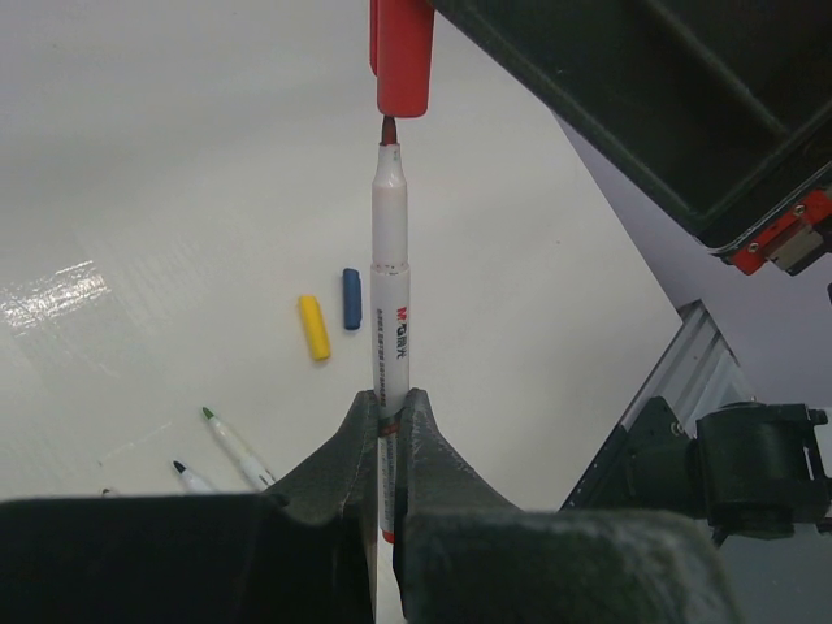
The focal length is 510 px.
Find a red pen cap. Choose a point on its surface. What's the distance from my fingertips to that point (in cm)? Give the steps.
Where the fingertips would meet: pixel (394, 401), depth: about 14.8 cm
Red pen cap: pixel (403, 20), depth: about 9.4 cm
Forward = object depth - fingertip depth = 9.4 - 14.8 = -5.4 cm
Right of the fingertips: about 0.5 cm
Down from the fingertips: about -8.1 cm
Total distance = sqrt(forward^2 + right^2 + down^2) = sqrt((-5.4)^2 + 0.5^2 + (-8.1)^2) = 9.7 cm
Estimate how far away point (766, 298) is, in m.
0.598
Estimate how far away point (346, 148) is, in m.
0.397
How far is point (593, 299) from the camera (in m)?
0.521
